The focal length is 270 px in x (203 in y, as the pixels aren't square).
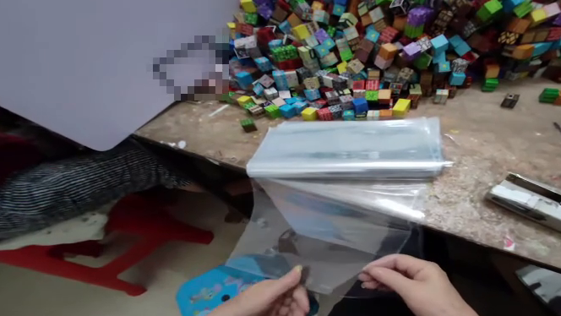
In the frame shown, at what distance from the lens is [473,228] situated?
249 millimetres

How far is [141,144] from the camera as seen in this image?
0.791 metres

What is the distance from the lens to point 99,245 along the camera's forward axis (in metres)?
1.454

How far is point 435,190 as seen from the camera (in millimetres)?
305

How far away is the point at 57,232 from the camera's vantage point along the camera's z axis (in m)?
0.859

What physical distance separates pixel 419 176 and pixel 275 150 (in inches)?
8.49

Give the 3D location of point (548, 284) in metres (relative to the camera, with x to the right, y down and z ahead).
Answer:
(0.740, 0.461, 0.529)

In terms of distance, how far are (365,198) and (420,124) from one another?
0.603 ft

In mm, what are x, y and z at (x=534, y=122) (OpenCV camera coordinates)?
(393, -82, 349)

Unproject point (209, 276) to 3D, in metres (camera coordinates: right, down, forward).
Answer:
(-0.199, 0.446, 0.781)

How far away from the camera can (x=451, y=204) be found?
0.282 metres

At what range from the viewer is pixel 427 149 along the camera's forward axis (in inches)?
13.53

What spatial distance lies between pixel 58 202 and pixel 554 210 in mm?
976

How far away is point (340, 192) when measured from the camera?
345 millimetres

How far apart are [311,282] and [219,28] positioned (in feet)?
2.636

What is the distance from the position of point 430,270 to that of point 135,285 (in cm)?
126.9

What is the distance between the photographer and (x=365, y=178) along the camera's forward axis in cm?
35.0

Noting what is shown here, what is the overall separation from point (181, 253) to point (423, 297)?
120.8 cm
